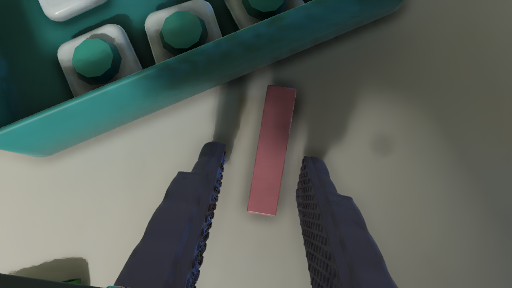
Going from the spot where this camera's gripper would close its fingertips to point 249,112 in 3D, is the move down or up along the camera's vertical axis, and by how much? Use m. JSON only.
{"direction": "up", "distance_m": 0.032}

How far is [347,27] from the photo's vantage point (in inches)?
8.80

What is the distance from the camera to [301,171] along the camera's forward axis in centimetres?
20.2

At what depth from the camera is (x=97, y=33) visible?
21.9 centimetres

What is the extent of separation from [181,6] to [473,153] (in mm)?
186

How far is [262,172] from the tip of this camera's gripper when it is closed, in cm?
0.6

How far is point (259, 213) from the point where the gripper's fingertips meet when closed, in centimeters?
2.4

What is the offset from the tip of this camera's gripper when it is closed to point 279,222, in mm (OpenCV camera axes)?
(10, 30, 13)

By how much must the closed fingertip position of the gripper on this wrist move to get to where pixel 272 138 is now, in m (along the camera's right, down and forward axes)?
(0.006, -0.017, 0.006)

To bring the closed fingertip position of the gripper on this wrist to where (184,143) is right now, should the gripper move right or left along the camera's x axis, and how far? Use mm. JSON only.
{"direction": "left", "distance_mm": 44}

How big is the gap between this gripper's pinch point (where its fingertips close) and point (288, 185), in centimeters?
2.4

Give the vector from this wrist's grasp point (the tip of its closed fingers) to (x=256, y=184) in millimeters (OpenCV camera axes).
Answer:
(-3, 8, 5)

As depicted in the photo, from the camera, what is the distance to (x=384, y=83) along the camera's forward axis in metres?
0.233

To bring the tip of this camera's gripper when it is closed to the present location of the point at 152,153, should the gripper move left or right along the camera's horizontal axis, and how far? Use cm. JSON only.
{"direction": "left", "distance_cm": 6.2}

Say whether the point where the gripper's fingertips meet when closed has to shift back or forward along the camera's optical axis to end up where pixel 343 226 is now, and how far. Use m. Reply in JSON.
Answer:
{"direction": "back", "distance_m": 0.072}

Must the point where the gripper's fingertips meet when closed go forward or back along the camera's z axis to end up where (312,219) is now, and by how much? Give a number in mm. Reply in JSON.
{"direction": "back", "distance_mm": 50}

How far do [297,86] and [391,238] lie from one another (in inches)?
3.97

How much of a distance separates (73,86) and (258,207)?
0.393 ft

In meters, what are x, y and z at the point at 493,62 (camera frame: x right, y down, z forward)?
(0.141, -0.048, 0.235)

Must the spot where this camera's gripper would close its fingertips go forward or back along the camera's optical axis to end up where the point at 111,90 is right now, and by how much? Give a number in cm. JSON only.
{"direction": "back", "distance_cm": 3.7}
